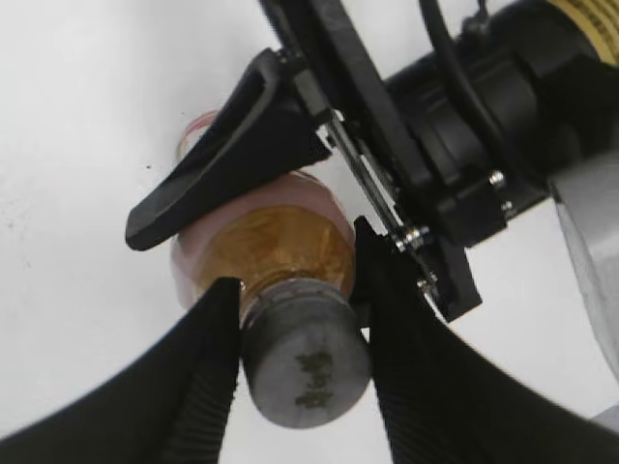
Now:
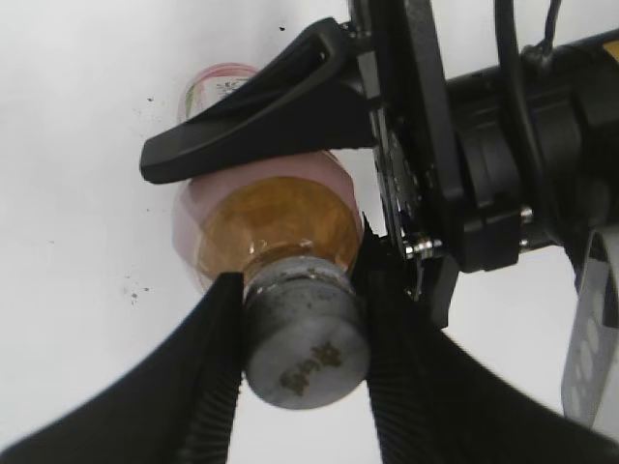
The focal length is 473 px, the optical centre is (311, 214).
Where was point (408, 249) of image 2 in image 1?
[399, 243]
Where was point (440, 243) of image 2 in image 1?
[427, 228]
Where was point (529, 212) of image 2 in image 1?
[499, 176]
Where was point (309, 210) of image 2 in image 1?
[291, 231]
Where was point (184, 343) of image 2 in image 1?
on the gripper
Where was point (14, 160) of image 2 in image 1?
[43, 256]
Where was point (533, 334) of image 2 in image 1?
hidden
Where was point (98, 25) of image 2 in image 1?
[83, 114]
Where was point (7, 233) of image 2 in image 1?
[54, 324]
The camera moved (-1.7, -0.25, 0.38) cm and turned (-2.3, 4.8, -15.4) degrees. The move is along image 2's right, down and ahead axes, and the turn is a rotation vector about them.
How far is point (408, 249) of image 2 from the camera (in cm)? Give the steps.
Match in image 1: (399, 243)
Lens distortion: small
With the camera's turn undone = (399, 243) rotated by (2.3, -4.8, 15.4) degrees = (351, 241)
Parallax in x = 351 - 408 = -57 px
Pixels from centre = 351 - 311 = 40 px
Depth = (focal length * move right - pixels from centre * move ahead) / parallax = (473 * (-1.7) - 40 * 0.38) / (-57) = (-804.1 - 15.2) / (-57) = -819.3 / (-57) = 14.4 cm
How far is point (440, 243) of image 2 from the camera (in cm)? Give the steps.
Match in image 1: (427, 228)
Lens distortion: small
With the camera's turn undone = (427, 228) rotated by (2.3, -4.8, 15.4) degrees = (381, 234)
Parallax in x = 381 - 440 = -59 px
Pixels from centre = 381 - 311 = 70 px
Depth = (focal length * move right - pixels from centre * move ahead) / parallax = (473 * (-1.7) - 70 * 0.38) / (-59) = (-804.1 - 26.6) / (-59) = -830.7 / (-59) = 14.1 cm
